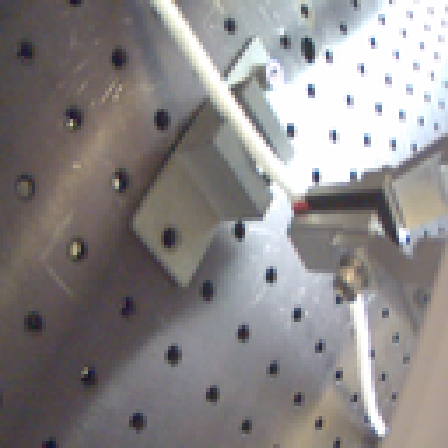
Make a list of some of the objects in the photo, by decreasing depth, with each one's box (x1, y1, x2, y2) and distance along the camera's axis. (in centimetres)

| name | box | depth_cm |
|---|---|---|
| gray metal bracket | [133, 38, 290, 287] | 13.4 |
| white cable | [150, 0, 304, 203] | 11.5 |

